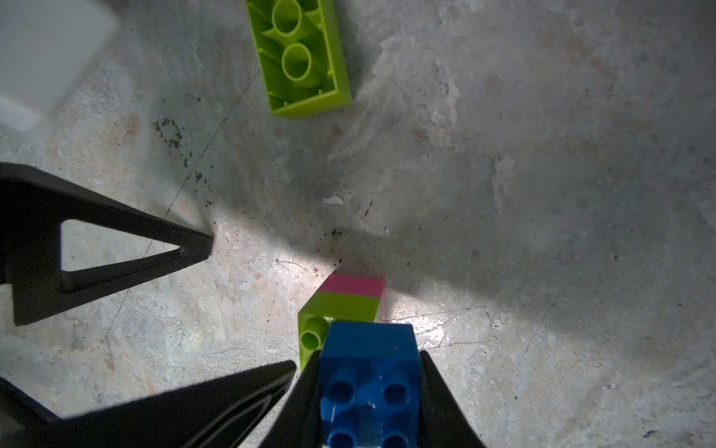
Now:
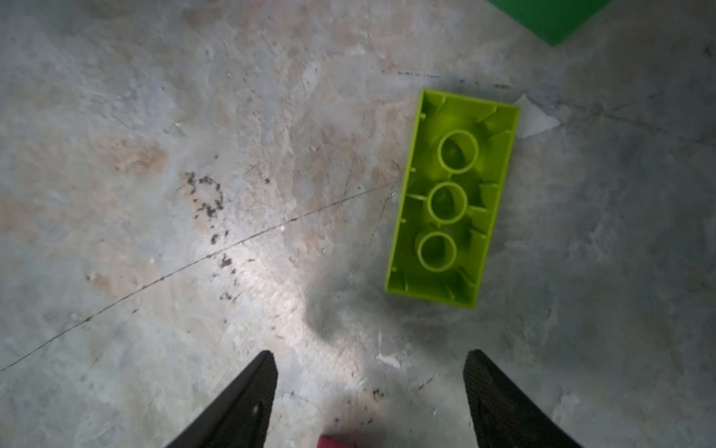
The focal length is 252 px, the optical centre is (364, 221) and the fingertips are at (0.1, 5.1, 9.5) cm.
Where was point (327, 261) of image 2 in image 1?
[258, 139]
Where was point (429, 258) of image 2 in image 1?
[295, 72]
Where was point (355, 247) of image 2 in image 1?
[272, 117]
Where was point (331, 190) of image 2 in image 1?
[239, 80]
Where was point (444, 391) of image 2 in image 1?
[387, 208]
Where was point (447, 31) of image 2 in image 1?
out of view
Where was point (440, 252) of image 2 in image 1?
[302, 63]
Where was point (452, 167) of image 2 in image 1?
out of view
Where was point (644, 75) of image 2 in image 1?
out of view
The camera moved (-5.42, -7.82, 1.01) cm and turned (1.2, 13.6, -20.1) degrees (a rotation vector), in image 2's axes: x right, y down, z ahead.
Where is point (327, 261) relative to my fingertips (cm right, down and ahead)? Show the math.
Match in image 1: (258, 139)
Lens distortion: small
With the camera's turn undone = (258, 139) rotated by (-1.2, -13.6, 20.1) degrees = (221, 89)
Shift in y = 89 − 261 = -172 px
Pixels from centre = 89 − 221 = -132 px
Depth = (focal length × move down − pixels from centre × move ahead) ÷ shift = (252 × (-7.82) − (-132) × 1.01) ÷ (-172) = (-1970.64 − (-133.32)) ÷ (-172) = -1837.32 ÷ (-172) = 10.7 cm
Right of the camera = (x − centre x) × depth ÷ focal length = (327 − 364) × 10.7 ÷ 252 = -1.6 cm
Down from the camera = (y − centre y) × depth ÷ focal length = (261 − 221) × 10.7 ÷ 252 = 1.7 cm
From the fingertips = (right, down, depth) − fingertips = (-1.6, 1.7, 10.7) − (0.1, 5.1, 9.5) = (-1.7, -3.4, 1.2) cm
Between the fingers? no
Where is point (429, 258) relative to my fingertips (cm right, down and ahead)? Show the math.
Match in image 1: (295, 72)
Lens distortion: small
With the camera's turn undone = (295, 72) rotated by (-1.2, -13.6, 20.1) degrees = (288, 43)
Shift in y = 43 − 258 = -215 px
Pixels from centre = 43 − 221 = -178 px
Depth = (focal length × move down − pixels from centre × move ahead) ÷ shift = (252 × (-7.82) − (-178) × 1.01) ÷ (-215) = (-1970.64 − (-179.78)) ÷ (-215) = -1790.86 ÷ (-215) = 8.3 cm
Right of the camera = (x − centre x) × depth ÷ focal length = (429 − 364) × 8.3 ÷ 252 = 2.1 cm
Down from the camera = (y − centre y) × depth ÷ focal length = (258 − 221) × 8.3 ÷ 252 = 1.2 cm
From the fingertips = (right, down, depth) − fingertips = (2.1, 1.2, 8.3) − (0.1, 5.1, 9.5) = (2.0, -3.9, -1.2) cm
Between the fingers? no
